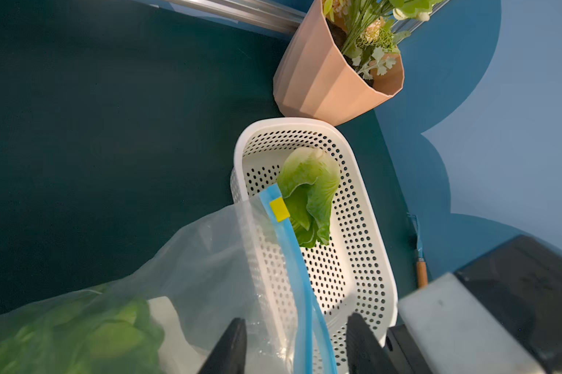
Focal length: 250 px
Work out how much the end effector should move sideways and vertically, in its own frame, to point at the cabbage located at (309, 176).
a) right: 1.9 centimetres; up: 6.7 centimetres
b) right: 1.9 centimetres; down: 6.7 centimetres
b) right: 1.9 centimetres; down: 6.7 centimetres

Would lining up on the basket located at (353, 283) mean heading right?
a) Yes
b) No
a) Yes

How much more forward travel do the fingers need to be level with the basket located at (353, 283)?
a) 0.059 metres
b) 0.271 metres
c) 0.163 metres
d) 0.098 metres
b) 0.271 metres

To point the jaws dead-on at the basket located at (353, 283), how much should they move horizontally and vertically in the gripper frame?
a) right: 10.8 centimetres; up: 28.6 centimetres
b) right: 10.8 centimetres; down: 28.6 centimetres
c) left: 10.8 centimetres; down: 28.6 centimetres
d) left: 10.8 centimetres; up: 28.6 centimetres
b) right: 10.8 centimetres; down: 28.6 centimetres

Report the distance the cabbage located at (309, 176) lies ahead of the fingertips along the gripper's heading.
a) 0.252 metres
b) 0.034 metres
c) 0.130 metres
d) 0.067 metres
a) 0.252 metres

